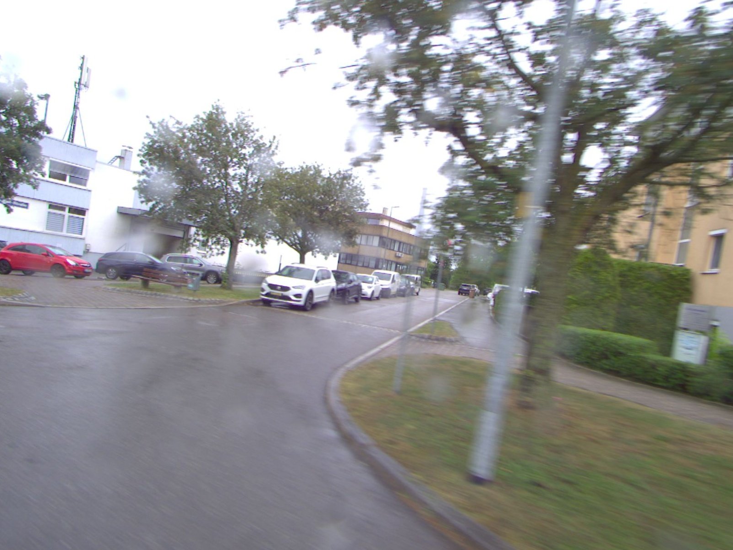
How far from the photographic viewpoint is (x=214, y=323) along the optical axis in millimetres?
11199

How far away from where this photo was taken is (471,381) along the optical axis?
6.63m

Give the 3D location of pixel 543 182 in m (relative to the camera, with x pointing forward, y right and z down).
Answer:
(3.69, 1.41, -0.71)

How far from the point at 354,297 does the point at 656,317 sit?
44.2 ft

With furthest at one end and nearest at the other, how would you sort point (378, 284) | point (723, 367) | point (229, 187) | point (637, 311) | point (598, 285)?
point (378, 284), point (229, 187), point (637, 311), point (598, 285), point (723, 367)

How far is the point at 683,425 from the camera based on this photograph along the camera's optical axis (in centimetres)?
498

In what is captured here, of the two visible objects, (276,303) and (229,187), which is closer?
(276,303)

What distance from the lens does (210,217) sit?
58.6 feet

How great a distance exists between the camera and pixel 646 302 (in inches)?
594

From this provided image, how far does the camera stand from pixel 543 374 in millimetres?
5320

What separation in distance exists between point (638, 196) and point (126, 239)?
35.6 m

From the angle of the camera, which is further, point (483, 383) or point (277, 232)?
point (277, 232)

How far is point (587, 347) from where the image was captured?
11.5 metres

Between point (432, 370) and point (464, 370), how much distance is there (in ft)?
1.83

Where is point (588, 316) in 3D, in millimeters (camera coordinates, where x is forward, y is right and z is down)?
(13465, 6498, 1163)

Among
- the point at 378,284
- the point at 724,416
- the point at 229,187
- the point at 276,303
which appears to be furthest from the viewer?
the point at 378,284

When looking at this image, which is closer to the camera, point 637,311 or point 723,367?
point 723,367

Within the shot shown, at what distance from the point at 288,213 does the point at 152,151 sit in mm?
7367

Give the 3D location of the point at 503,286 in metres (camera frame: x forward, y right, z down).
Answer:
(4.08, 1.22, 0.10)

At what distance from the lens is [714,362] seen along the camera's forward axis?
31.0 ft

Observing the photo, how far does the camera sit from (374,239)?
70.6 metres

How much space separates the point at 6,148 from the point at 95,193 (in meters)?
22.0

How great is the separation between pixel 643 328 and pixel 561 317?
1189 centimetres
